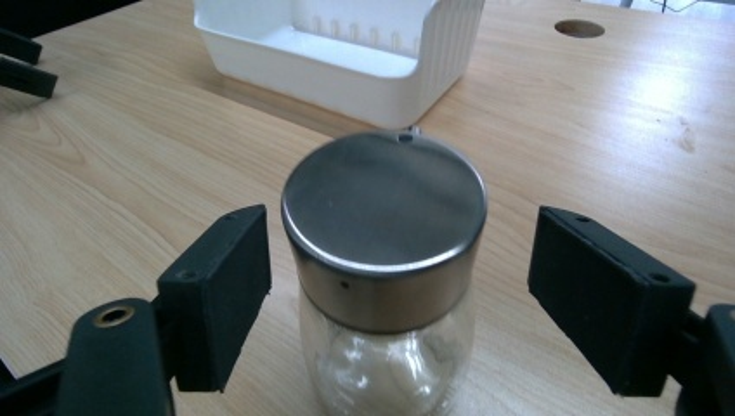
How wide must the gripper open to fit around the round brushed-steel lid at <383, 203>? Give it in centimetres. 4.4
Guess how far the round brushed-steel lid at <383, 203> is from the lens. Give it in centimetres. 9.2
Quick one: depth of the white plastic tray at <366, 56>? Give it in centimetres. 36.9
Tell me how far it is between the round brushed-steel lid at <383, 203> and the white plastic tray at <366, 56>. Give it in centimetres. 31.5
